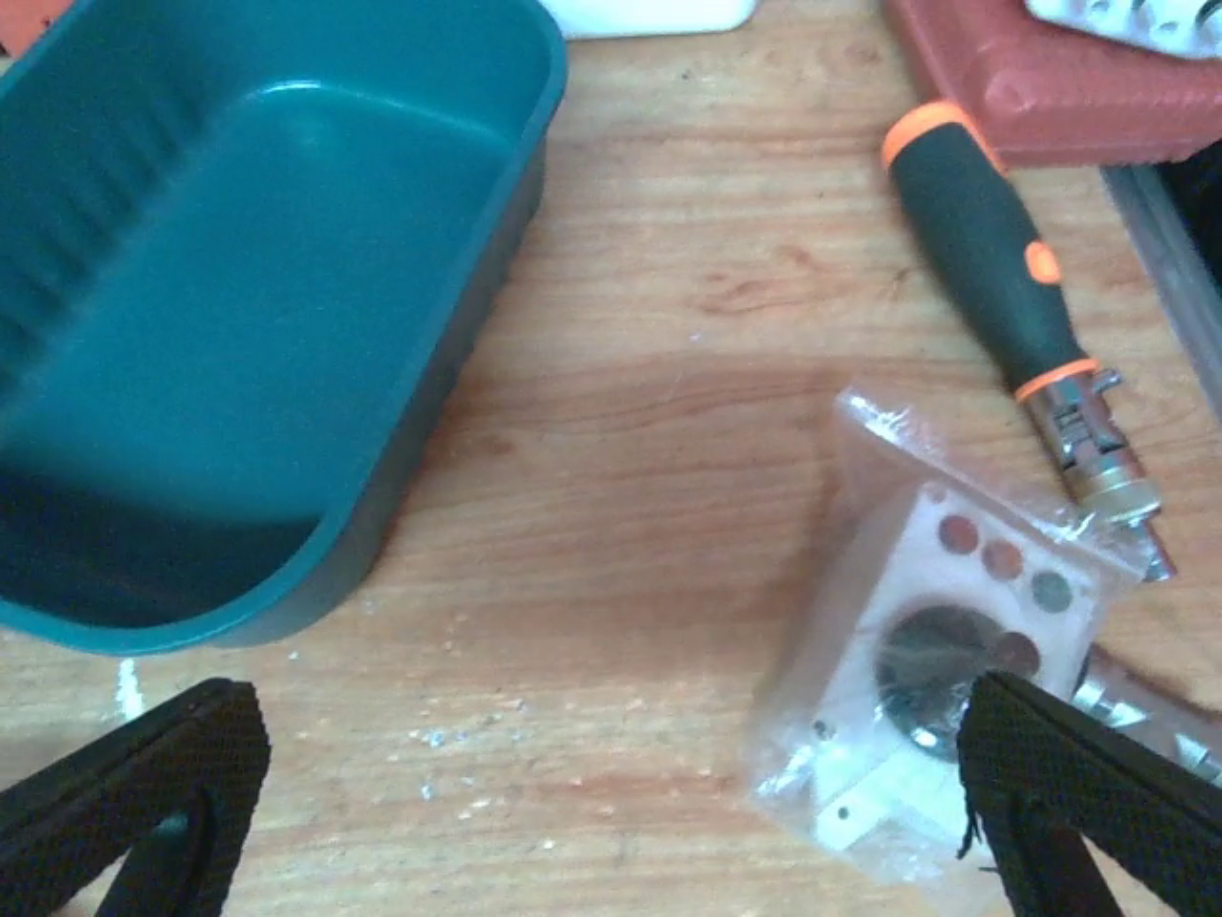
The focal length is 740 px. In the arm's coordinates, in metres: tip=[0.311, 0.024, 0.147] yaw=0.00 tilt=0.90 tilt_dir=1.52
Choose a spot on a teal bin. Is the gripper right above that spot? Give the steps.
Teal bin: pixel (270, 201)
Where the gripper would land: (590, 757)
Offset right in the picture ≈ -0.129 m
Offset up in the picture ≈ 0.201 m
Picture right, in the arm's axes = (cos(yaw), sin(yaw)) = (cos(0.00), sin(0.00)) = (1.000, 0.000)
Picture up, in the arm's axes = (-sin(yaw), cos(yaw)) = (0.000, 1.000)
Move = offset right × picture right + offset up × picture up = -0.129 × (1.000, 0.000) + 0.201 × (0.000, 1.000) = (-0.129, 0.201) m
Target = tip + move = (0.311, 0.024) + (-0.129, 0.201) = (0.182, 0.225) m
Length of the move = √((-0.129)² + 0.201²) = 0.239 m
Lined up (within 0.02 m)? 0.239 ≥ 0.02, so no
